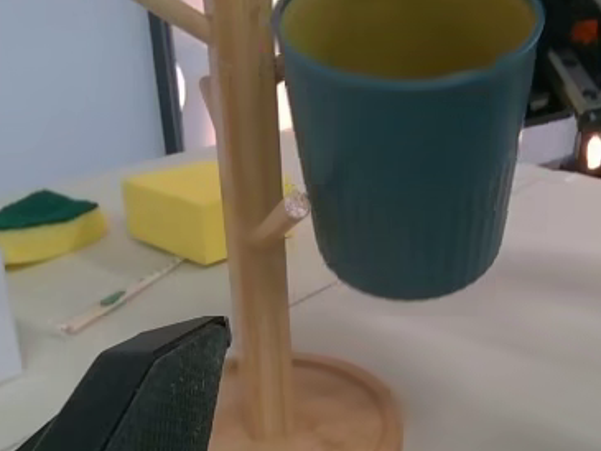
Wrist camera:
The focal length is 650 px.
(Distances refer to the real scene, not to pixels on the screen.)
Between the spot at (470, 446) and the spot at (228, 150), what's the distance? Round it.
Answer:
19 cm
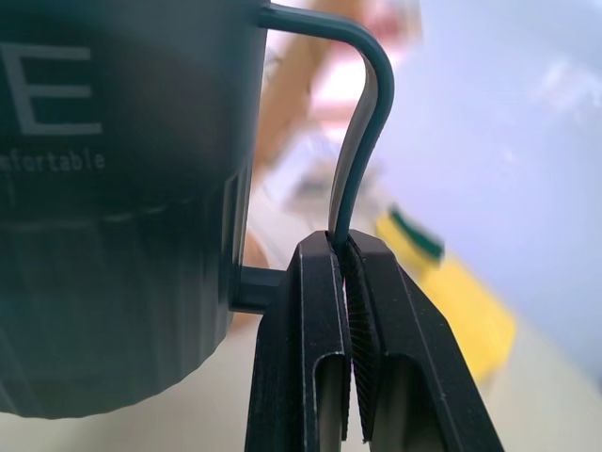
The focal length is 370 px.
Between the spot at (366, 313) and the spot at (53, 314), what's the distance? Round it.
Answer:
6 cm
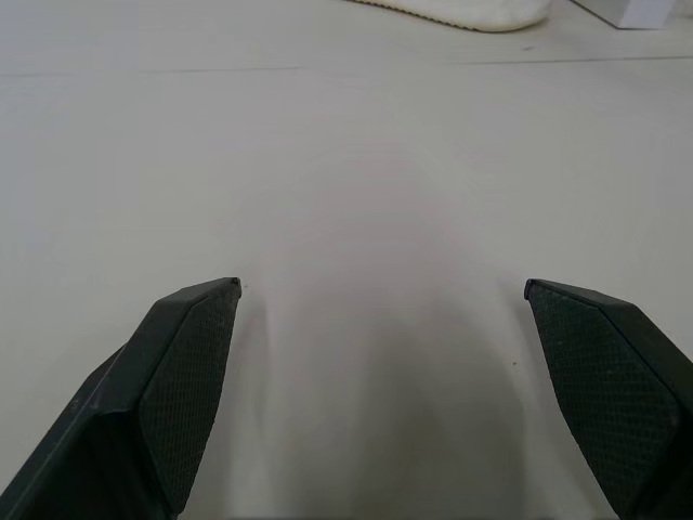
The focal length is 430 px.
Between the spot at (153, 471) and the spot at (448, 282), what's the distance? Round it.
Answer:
9 cm
